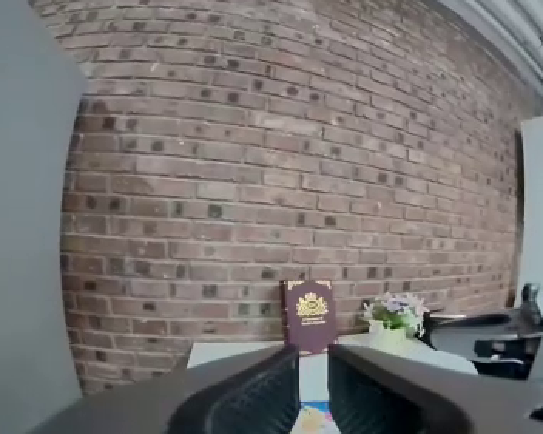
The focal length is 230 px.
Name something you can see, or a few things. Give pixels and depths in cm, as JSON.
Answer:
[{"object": "packet", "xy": [318, 420], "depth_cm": 35.8}]

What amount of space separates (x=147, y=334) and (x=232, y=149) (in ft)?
1.994

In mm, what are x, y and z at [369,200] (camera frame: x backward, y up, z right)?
(-763, 61, 339)

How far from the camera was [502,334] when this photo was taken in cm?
13.8

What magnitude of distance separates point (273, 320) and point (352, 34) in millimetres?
1097

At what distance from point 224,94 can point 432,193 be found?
865 mm

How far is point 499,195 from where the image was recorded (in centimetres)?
92.6

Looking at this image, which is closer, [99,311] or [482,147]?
[99,311]

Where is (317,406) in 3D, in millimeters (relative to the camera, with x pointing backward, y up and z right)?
(-397, -399, 83)

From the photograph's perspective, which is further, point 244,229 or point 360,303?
point 360,303

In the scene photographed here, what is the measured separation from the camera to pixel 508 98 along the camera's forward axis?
3.209ft

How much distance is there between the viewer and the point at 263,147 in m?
0.695

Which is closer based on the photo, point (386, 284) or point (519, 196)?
point (386, 284)

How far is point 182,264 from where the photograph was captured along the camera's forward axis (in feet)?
2.143

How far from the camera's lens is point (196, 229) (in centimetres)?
66.1

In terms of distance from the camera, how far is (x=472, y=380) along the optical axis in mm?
47

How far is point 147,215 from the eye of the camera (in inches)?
25.03

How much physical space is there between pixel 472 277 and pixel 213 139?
129.1cm
